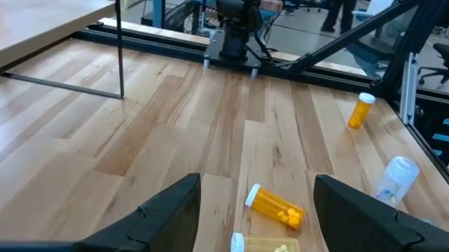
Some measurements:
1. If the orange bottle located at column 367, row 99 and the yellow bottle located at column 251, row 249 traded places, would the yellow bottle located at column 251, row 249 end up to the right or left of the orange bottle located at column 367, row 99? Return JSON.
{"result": "right"}
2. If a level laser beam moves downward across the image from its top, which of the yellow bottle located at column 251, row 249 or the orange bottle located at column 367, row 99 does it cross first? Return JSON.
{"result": "the orange bottle"}
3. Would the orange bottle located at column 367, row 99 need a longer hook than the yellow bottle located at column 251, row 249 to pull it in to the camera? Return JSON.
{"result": "yes"}
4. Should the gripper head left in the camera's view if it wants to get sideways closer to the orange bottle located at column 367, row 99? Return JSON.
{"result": "no"}
